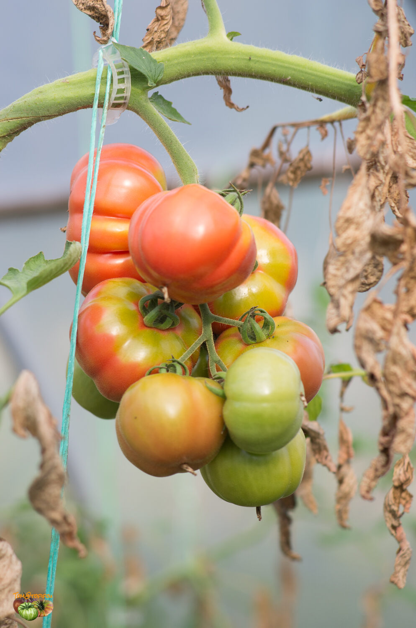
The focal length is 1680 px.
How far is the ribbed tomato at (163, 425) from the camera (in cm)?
75.4
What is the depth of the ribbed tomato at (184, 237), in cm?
76.2
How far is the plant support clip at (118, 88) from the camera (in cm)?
81.4
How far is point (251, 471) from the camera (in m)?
0.773
